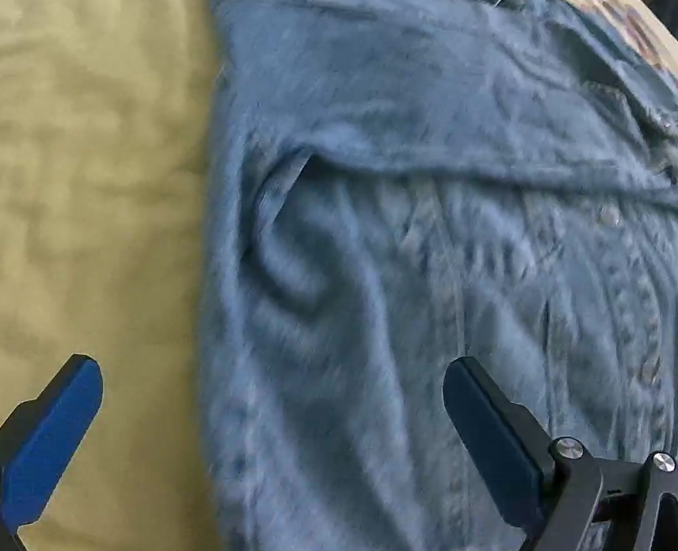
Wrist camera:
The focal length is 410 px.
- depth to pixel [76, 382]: 83 mm
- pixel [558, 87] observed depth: 269 mm
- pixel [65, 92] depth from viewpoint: 203 mm
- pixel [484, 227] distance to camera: 214 mm
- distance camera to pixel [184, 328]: 174 mm
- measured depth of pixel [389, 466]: 169 mm
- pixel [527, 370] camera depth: 191 mm
